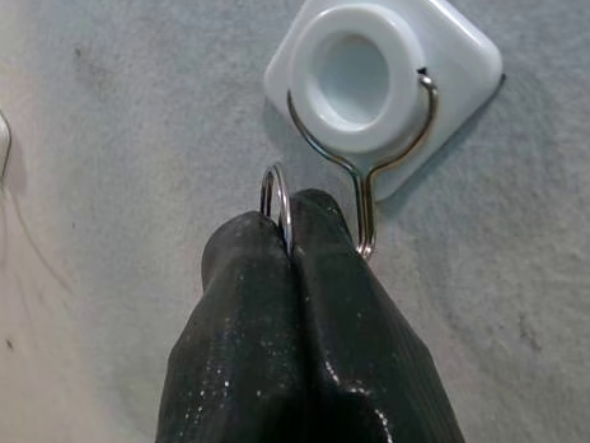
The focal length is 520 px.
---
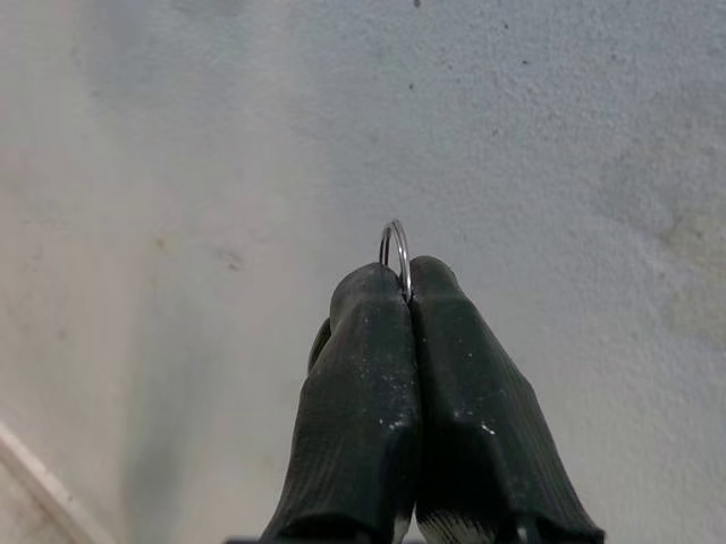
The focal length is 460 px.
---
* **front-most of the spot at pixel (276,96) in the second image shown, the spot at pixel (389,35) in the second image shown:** The spot at pixel (389,35) in the second image shown.
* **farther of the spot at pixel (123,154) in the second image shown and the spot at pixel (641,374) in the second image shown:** The spot at pixel (123,154) in the second image shown.
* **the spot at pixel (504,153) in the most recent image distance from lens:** 20.0cm.
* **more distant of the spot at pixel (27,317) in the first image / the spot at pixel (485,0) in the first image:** The spot at pixel (27,317) in the first image.
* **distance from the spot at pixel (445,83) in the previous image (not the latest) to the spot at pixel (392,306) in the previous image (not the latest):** 5.0cm.
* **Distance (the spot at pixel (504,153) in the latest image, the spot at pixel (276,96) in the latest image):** 13.1cm.
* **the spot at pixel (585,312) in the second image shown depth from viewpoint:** 20.3cm.
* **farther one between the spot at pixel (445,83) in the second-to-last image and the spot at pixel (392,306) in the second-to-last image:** The spot at pixel (445,83) in the second-to-last image.
